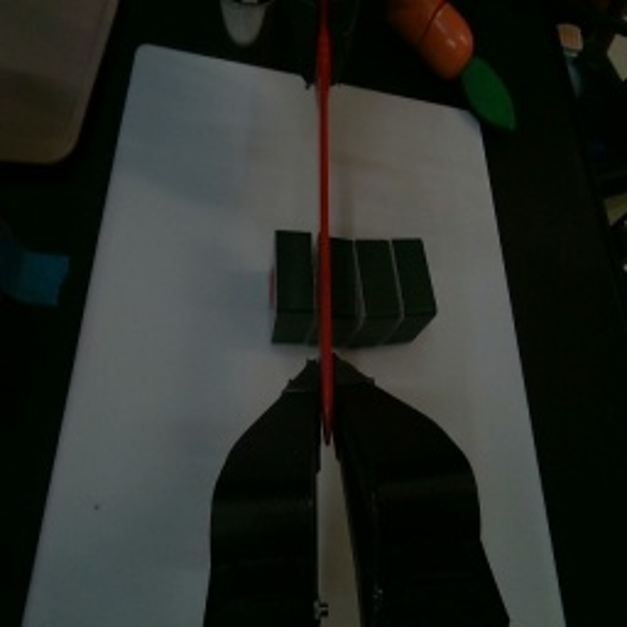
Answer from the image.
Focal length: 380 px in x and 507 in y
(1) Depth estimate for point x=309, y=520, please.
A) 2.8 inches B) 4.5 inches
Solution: A) 2.8 inches
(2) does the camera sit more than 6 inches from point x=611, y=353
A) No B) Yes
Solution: B) Yes
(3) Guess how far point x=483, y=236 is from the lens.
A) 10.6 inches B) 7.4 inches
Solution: A) 10.6 inches
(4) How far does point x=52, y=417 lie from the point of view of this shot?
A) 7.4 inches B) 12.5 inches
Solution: A) 7.4 inches
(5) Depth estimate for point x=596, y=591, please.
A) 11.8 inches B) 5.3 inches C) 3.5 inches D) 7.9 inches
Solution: D) 7.9 inches
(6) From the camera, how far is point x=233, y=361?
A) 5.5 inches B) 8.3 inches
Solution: B) 8.3 inches
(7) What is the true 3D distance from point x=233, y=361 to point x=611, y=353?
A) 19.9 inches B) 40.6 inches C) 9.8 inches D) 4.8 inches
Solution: C) 9.8 inches
